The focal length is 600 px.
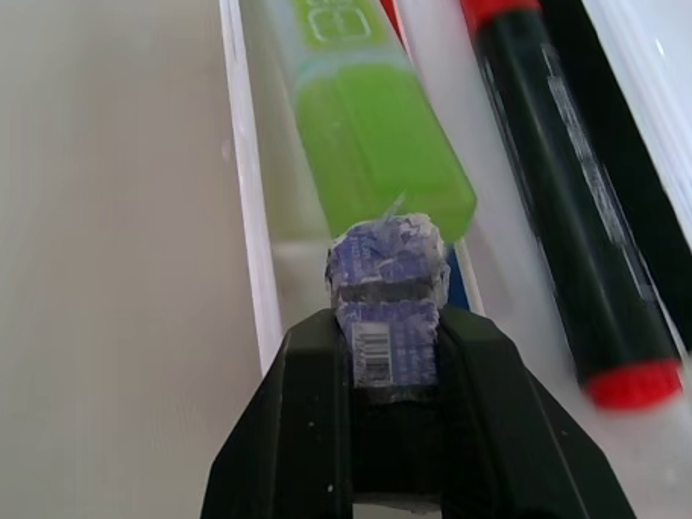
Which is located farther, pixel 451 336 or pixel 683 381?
pixel 683 381

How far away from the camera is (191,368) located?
0.117 meters

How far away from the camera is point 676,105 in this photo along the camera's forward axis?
14.2 cm

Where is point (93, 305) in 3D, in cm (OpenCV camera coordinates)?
(-5.1, 0.9, 12.0)

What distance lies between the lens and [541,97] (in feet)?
0.450

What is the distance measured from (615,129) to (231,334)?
0.314 feet

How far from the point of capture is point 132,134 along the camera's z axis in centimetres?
13.6

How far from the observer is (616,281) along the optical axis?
0.388 ft

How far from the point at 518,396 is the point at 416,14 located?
4.81 inches

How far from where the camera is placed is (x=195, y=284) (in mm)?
123

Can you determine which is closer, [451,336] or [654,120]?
[451,336]

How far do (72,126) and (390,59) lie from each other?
2.89 inches

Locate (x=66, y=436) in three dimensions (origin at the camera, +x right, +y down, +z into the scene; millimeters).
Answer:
(-52, 33, 110)

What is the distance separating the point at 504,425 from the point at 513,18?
0.374 ft

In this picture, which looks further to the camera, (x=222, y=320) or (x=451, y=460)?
(x=222, y=320)

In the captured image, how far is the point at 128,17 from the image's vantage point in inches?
5.88

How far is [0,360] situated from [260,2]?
0.105 metres

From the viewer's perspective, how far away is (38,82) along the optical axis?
14.0 centimetres

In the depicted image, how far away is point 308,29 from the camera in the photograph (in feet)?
0.430

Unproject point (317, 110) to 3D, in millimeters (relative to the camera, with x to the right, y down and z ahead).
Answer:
(-6, -30, 122)

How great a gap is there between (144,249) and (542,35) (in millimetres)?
105
